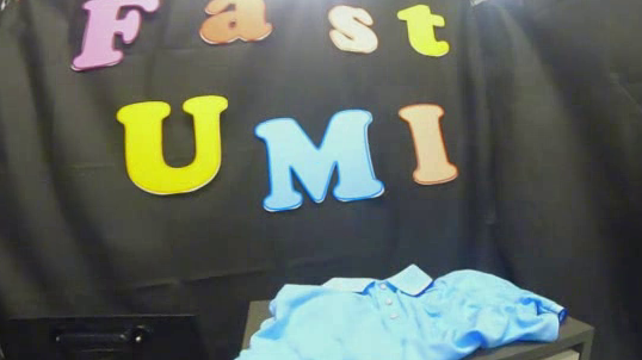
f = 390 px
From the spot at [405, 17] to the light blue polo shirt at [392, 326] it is 134.6 cm.
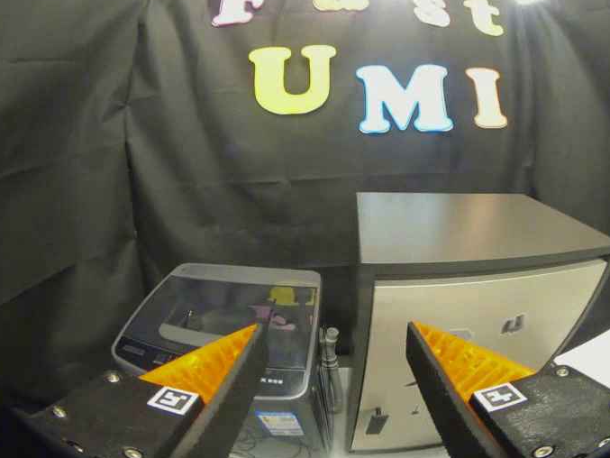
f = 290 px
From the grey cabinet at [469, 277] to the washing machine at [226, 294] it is 49.4 cm.
